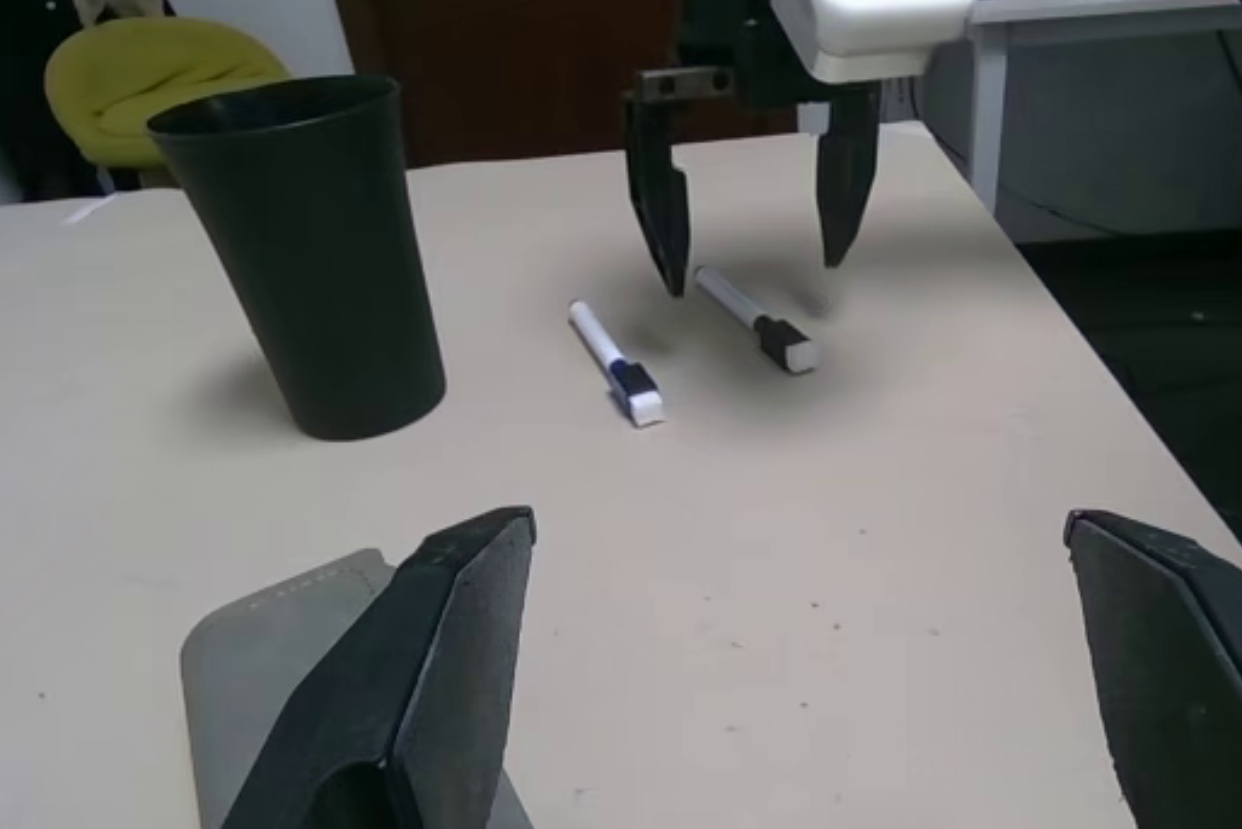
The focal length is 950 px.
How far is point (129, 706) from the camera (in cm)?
25.1
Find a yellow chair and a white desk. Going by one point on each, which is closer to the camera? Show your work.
Yellow chair: at (134, 80), depth ≈ 145.4 cm
White desk: at (1090, 1), depth ≈ 130.9 cm
Depths: 130.9 < 145.4
Answer: white desk
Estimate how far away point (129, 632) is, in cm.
27.7
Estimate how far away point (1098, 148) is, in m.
2.014
